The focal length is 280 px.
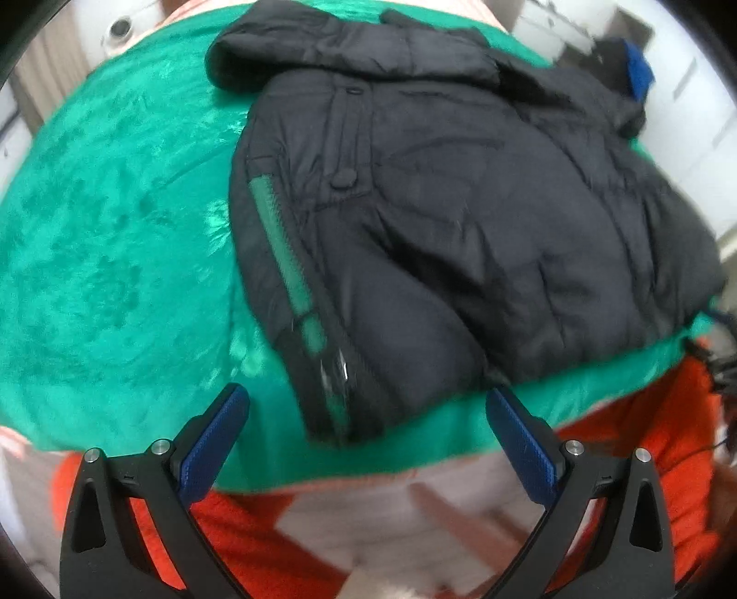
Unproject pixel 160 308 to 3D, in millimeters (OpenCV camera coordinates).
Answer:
(-126, 0, 143)

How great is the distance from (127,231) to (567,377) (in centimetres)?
33.2

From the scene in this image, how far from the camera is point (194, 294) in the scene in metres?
0.148

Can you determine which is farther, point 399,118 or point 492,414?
point 399,118

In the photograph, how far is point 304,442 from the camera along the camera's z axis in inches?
5.13

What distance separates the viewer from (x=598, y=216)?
13.5cm

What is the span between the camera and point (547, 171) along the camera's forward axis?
14.3 centimetres

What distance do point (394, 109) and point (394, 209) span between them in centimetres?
11.3

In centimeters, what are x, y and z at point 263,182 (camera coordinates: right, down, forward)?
(-5.6, -6.8, 13.7)

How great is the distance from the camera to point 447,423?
0.137m

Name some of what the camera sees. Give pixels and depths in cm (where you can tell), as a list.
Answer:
- green bedspread [115,258]
- black jacket [438,221]: 11.3 cm

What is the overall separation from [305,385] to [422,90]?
0.811 ft

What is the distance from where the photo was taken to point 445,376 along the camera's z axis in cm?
9.1

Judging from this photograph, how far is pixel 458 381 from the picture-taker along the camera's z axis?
0.095 m

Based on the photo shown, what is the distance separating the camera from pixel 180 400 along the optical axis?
12.9cm

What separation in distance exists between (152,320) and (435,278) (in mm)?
163

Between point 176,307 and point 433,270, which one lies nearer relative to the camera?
point 433,270
